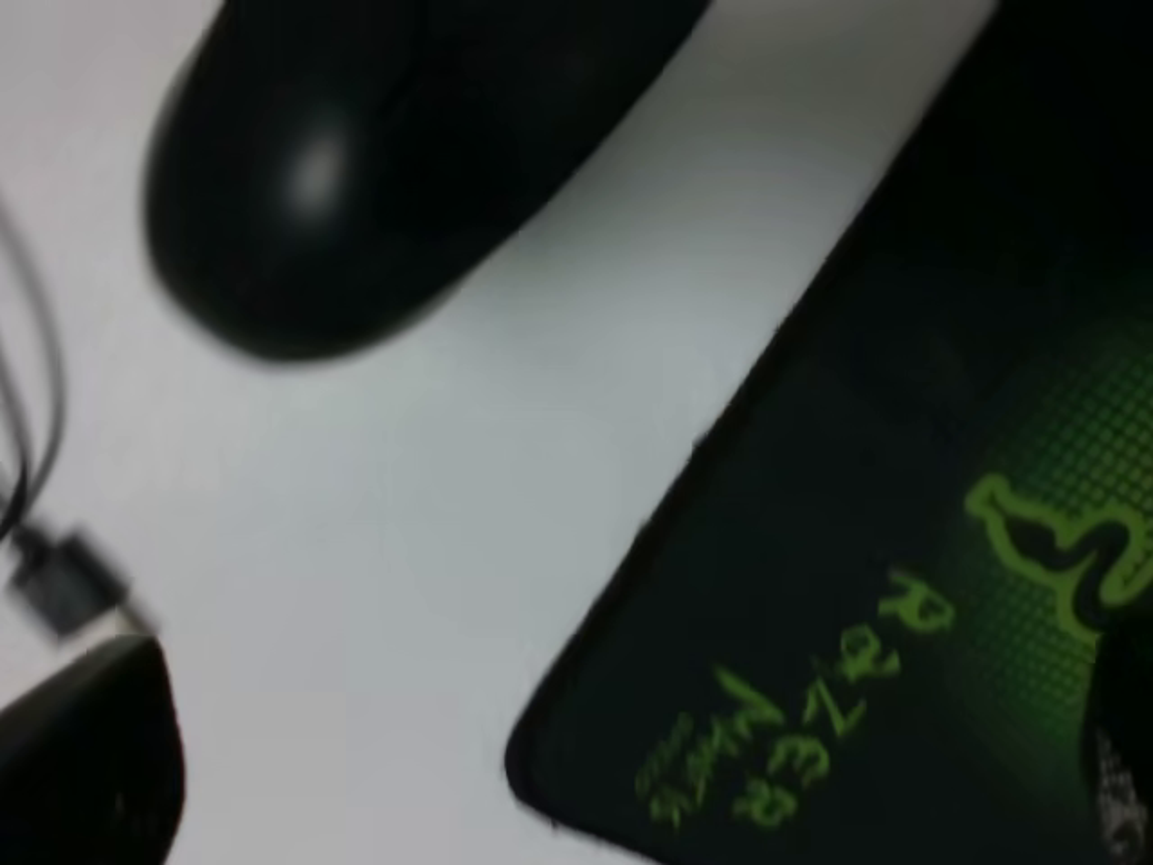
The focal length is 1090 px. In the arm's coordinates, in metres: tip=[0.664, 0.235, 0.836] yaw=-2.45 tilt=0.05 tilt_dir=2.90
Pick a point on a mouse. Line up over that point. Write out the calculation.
Mouse: pixel (350, 148)
Going straight down, the gripper lands at: (586, 378)
Error right in the image: about -0.034 m
Error up in the image: about 0.051 m
Image right, in the arm's axes = (cos(yaw), sin(yaw)) = (cos(-2.45), sin(-2.45)) = (-0.770, -0.638)
Image up, in the arm's axes = (-sin(yaw), cos(yaw)) = (0.638, -0.770)
Move = error right * image right + error up * image up = -0.034 * (-0.770, -0.638) + 0.051 * (0.638, -0.770) = (0.059, -0.018) m
New position = tip + move = (0.664, 0.235) + (0.059, -0.018) = (0.723, 0.217) m
Length of the move = sqrt(0.059^2 + (-0.018)^2) = 0.062 m
Lined up to begin with (within 0.02 m)? 0.062 >= 0.02, so no
